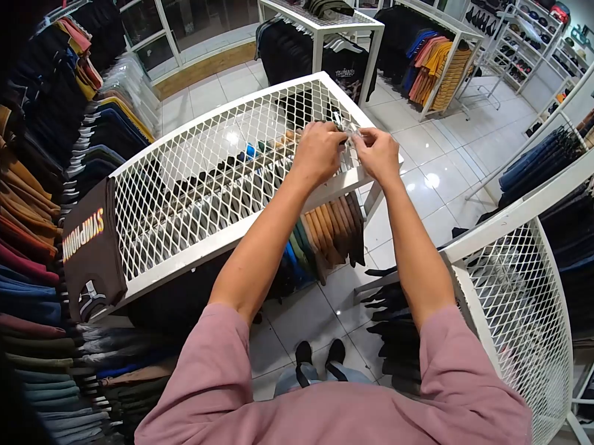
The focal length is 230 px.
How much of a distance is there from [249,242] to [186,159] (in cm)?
33.9

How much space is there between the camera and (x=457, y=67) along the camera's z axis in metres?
1.199

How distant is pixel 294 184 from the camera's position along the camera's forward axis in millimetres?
349

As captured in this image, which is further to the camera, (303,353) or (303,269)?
(303,353)

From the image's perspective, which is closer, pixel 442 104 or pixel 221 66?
pixel 442 104

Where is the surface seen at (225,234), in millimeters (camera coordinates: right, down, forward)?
(-138, 23, 426)

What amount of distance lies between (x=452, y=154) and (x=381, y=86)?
1094mm

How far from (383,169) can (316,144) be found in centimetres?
12.4

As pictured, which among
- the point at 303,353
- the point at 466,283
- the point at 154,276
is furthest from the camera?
the point at 303,353

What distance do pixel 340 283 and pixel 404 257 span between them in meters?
1.123

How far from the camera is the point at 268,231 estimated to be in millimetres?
324

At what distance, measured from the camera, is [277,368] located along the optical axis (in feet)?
4.008

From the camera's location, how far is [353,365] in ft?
3.960

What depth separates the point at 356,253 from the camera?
0.794 m

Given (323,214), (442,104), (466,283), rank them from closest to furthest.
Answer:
(466,283) → (323,214) → (442,104)

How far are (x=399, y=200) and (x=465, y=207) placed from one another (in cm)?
171.5

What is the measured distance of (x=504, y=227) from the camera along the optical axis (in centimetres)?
26.7

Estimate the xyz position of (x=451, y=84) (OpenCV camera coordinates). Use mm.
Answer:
(1300, -1228, 1383)

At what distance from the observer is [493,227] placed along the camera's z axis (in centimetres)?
28.3

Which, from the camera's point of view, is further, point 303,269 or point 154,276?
point 303,269

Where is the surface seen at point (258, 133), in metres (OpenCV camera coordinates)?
(-0.098, -0.214, 0.519)

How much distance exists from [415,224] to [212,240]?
0.373 m

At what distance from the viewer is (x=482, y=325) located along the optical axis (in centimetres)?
31.1
